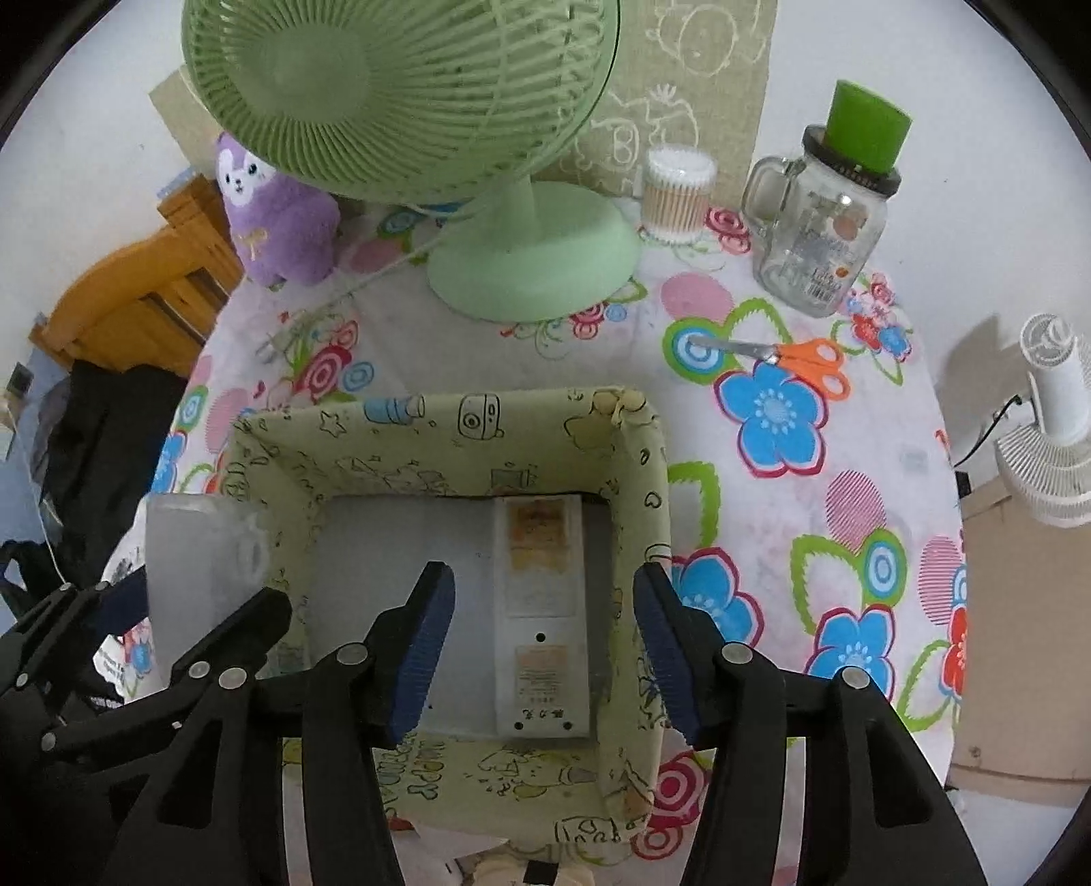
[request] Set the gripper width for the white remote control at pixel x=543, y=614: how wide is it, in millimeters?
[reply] 44 millimeters
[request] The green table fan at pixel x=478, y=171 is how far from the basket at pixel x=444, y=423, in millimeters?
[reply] 121 millimeters
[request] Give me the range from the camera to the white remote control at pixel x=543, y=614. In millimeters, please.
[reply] 188 millimeters
